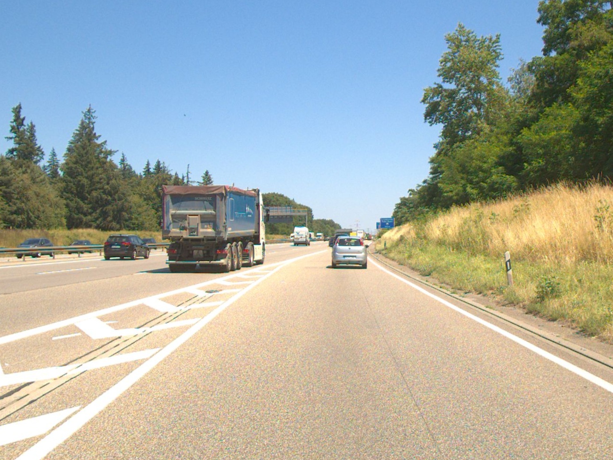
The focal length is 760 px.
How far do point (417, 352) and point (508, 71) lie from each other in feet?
202

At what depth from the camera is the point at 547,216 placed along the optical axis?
23.9 meters

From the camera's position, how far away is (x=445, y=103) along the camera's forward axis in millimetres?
63342

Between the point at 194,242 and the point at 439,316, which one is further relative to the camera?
the point at 194,242

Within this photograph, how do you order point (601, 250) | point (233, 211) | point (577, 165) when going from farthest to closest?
point (577, 165), point (233, 211), point (601, 250)

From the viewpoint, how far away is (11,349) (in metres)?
9.91

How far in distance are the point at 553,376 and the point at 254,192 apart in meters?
31.4

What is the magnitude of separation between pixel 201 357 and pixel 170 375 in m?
1.15

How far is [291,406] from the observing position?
21.9 ft

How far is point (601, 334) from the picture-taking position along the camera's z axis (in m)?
11.0

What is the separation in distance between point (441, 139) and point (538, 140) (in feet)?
75.4

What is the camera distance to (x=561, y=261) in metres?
18.4

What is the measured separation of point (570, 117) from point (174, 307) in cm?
2571

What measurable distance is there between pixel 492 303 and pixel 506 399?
9.45m

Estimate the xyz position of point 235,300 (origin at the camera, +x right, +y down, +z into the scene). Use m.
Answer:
(-1.52, 1.45, 16.51)

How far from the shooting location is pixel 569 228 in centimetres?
1944

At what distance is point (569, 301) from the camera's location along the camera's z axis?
1394 cm

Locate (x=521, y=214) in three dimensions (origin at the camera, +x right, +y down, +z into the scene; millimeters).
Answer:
(7633, -543, 26645)

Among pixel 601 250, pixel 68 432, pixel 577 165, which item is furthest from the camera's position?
pixel 577 165

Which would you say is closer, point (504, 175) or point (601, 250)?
point (601, 250)

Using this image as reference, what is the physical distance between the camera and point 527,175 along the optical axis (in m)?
43.1

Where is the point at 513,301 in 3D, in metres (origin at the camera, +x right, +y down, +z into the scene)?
(4.48, 1.48, 16.23)

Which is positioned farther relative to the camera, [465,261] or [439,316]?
[465,261]
